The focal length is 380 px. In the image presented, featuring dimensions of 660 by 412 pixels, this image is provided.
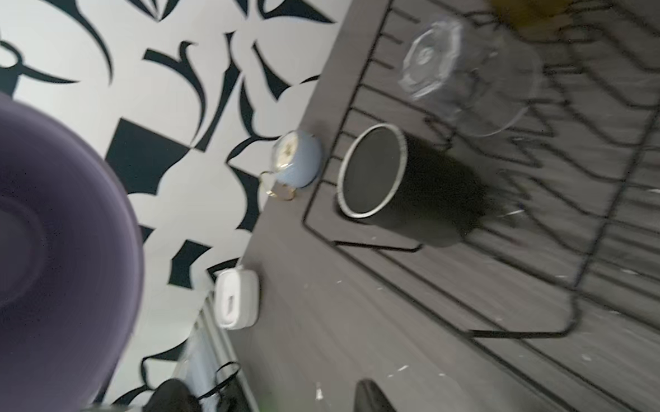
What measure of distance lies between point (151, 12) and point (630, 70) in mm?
615

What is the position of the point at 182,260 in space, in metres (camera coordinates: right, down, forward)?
(-0.307, 0.105, 0.745)

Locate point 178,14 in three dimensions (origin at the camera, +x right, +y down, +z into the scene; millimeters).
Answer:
(-262, -309, 595)

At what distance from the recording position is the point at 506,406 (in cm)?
32.4

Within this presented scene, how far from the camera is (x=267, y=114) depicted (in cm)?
73.7

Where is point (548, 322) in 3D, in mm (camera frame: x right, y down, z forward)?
(160, 81, 318)

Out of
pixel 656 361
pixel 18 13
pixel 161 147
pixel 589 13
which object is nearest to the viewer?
pixel 656 361

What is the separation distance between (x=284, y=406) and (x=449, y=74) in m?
0.434

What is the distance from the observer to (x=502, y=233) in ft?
1.184

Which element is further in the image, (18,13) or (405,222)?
(18,13)

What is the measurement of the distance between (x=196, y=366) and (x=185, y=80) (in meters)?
0.525

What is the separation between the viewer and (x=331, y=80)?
2.157ft

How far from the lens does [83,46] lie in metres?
0.535

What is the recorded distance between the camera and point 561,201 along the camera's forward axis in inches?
13.08

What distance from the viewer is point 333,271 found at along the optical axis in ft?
1.688

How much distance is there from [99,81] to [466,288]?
599 millimetres

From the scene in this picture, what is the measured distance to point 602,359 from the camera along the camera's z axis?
11.41 inches

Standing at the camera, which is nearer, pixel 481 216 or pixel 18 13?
pixel 481 216

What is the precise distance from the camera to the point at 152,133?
63.3 cm

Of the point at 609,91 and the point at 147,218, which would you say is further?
the point at 147,218

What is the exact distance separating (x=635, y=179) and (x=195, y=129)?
1.992ft

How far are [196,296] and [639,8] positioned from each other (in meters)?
0.775

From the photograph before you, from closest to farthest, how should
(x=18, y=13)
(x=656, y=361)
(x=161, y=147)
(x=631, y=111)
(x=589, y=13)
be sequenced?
(x=656, y=361), (x=631, y=111), (x=589, y=13), (x=18, y=13), (x=161, y=147)
